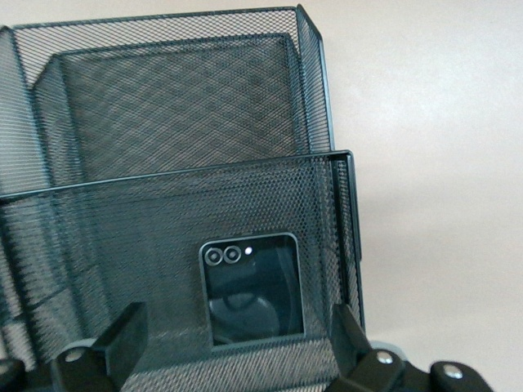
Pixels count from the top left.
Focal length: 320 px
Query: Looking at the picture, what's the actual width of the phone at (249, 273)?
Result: 7.0 centimeters
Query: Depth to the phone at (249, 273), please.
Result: 22.9 centimeters
